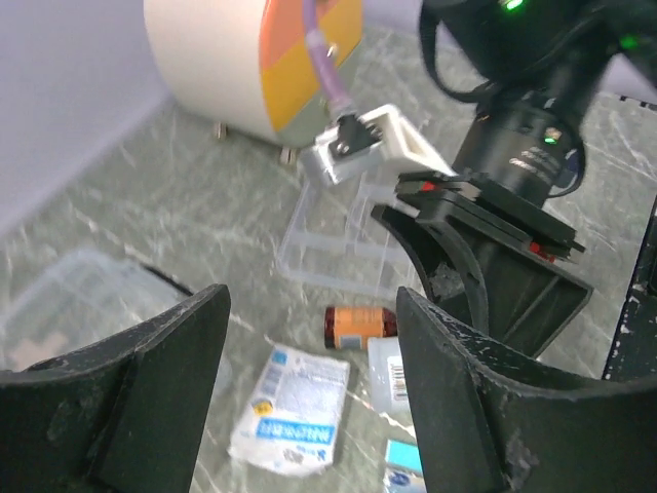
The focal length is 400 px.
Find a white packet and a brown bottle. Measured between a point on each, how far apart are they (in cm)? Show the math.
White packet: at (285, 430), depth ≈ 37.3 cm
Brown bottle: at (350, 326), depth ≈ 39.8 cm
Offset across the image ≈ 11.2 cm
Depth offset = 39.8 - 37.3 = 2.5 cm
Total distance = √(offset across the image² + depth offset²) = √(11.2² + 2.5²) = 11.5 cm
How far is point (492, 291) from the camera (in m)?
0.209
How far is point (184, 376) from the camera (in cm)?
10.5
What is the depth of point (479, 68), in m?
0.203
